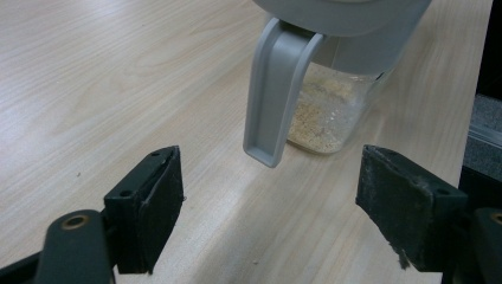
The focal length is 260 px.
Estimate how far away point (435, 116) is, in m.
0.209
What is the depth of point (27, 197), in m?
0.146
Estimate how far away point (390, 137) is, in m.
0.191
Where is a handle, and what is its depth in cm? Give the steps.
Position in the image: (288, 44)
Edges: (250, 84), (296, 101)
Apparent size = sqrt((296 - 250)^2 + (101 - 84)^2) = 49 px
Real size: about 2.1 cm
Depth = focal length * real size / apparent size = 260 * 2.1 / 49 = 11.1 cm
